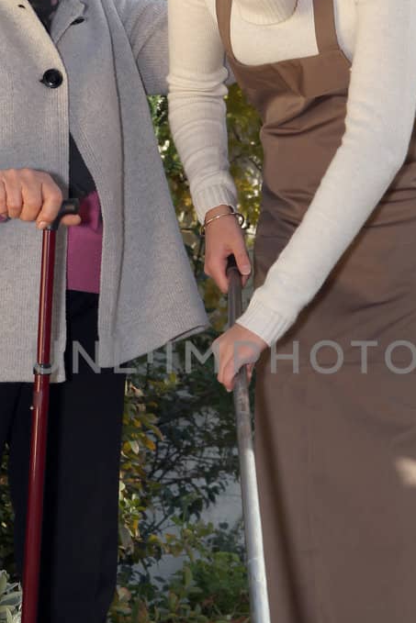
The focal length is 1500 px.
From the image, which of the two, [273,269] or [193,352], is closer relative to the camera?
[273,269]

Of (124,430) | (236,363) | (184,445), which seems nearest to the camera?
(236,363)

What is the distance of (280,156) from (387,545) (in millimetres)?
679

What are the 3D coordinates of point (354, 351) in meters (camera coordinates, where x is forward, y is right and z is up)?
(2.44, 0.24, -0.07)

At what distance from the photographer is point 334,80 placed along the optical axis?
8.04 feet

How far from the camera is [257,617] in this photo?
207 cm

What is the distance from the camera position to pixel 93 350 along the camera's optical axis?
8.45ft

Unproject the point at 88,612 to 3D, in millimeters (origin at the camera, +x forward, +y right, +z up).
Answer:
(2587, -206, -520)

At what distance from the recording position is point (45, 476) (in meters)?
2.52

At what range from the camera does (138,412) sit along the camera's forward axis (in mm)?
4620

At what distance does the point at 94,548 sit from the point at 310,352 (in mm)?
511

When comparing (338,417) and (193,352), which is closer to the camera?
(338,417)

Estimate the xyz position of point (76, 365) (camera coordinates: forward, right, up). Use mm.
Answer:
(2568, -224, -93)

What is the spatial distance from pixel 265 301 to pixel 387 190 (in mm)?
318

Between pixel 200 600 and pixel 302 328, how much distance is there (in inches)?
105

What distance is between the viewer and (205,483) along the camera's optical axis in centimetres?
601

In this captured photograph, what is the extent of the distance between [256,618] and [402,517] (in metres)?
0.38

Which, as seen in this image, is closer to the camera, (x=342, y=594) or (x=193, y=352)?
(x=342, y=594)

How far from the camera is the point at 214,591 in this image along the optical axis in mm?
4993

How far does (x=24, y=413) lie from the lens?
2.59m

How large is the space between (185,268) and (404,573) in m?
0.70

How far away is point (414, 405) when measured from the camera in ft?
7.83

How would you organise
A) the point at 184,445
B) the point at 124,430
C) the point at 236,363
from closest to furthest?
1. the point at 236,363
2. the point at 124,430
3. the point at 184,445
